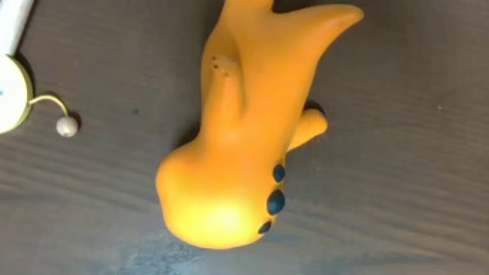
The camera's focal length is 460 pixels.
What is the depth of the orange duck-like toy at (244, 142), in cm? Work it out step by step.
Actual span: about 13.0 cm
Edges: (205, 248), (293, 12)
Span in pixels = sqrt((293 - 205)^2 + (248 - 12)^2) = 252 px
Depth = focal length * actual span / span in pixels = 460 * 13.0 / 252 = 23.7 cm
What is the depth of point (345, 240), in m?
0.301
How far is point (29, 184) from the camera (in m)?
0.274
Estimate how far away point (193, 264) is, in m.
0.289
